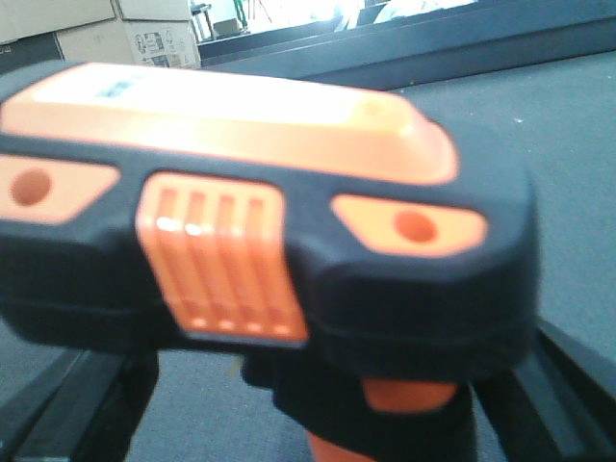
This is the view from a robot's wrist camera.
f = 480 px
The surface at [335, 428] is how far from the camera in mm? Tell me briefly.

Depth: 89 mm.

The surface at [583, 291] is how far from the camera in mm? Tell me briefly.

Depth: 271 mm.

The surface at [141, 382] is how far from the camera in mm? Tell me briefly.

Depth: 95 mm.

The surface at [596, 346] is how far from the camera in mm? Tell me briefly.

Depth: 237 mm.

The surface at [80, 425] is how far from the camera in mm? Tell me briefly.

Depth: 74 mm.

